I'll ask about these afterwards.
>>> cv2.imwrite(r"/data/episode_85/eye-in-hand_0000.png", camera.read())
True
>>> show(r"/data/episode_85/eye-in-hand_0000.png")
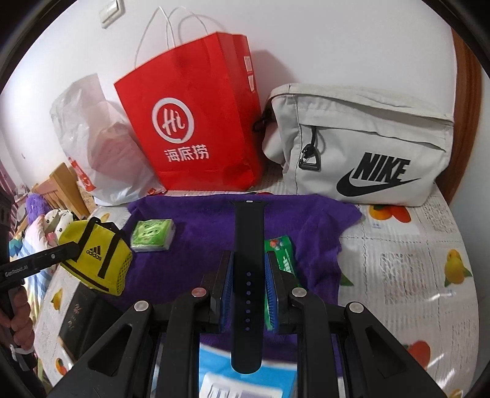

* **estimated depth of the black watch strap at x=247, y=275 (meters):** 0.116
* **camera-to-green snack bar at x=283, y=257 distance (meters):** 0.224
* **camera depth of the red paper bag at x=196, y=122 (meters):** 0.262
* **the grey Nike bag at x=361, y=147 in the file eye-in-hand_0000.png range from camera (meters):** 0.212
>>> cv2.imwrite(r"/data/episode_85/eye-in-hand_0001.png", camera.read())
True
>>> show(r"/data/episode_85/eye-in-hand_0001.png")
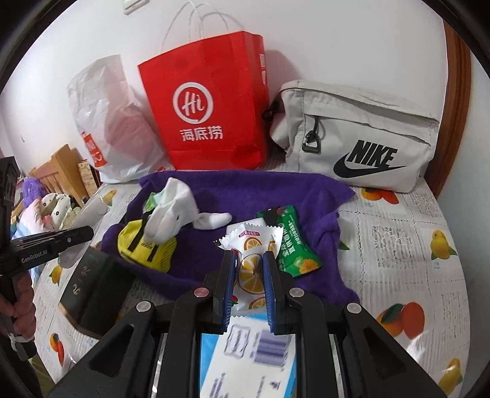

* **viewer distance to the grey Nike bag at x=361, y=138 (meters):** 0.252
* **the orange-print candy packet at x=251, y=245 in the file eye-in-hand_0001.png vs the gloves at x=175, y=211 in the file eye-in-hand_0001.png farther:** gloves
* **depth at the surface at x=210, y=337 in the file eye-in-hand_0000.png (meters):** 0.154
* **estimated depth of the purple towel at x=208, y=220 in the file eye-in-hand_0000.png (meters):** 0.305
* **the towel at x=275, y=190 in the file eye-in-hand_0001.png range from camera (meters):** 0.313
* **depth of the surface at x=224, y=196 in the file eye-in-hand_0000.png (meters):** 0.292
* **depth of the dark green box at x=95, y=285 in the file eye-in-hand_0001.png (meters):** 0.164
